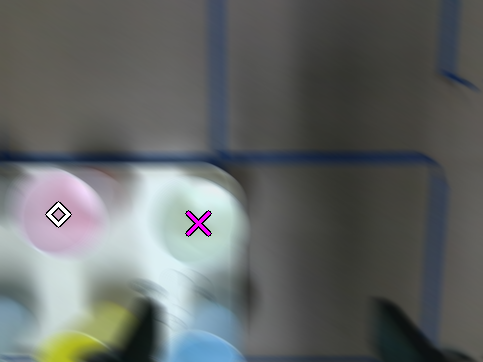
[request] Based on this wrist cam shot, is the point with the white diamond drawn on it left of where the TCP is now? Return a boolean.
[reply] True
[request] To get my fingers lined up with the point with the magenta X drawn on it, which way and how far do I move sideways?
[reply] Left: 2.5 in.
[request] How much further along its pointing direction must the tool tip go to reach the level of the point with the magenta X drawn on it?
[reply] Around 8.9 in.
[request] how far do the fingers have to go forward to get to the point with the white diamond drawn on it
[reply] Around 7.5 in.
